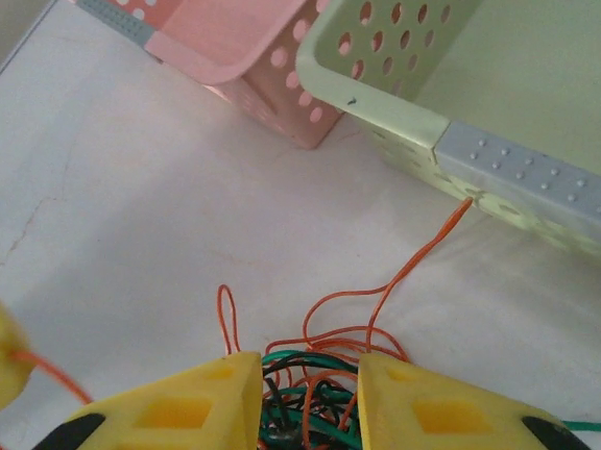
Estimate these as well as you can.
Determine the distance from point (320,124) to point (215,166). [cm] Close to 7.8 cm.
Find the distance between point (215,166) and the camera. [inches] 10.2 in from the camera.
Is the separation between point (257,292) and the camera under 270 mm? yes
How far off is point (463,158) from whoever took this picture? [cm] Roughly 11.0 cm from the viewpoint.
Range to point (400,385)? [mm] 74 mm.
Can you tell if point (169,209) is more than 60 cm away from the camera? no
